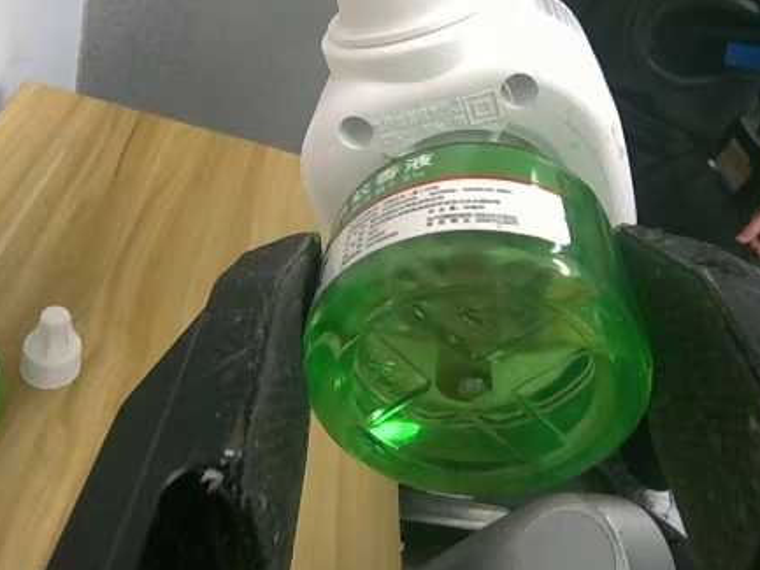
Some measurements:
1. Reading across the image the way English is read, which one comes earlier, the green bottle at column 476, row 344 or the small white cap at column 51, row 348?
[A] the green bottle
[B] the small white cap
B
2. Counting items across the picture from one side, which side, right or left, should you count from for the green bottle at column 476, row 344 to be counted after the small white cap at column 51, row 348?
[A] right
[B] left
B
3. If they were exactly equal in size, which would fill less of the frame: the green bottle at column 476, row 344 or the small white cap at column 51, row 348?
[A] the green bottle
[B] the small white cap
B
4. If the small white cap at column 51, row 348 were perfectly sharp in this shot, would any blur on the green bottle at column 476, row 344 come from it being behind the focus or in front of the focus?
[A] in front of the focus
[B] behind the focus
A
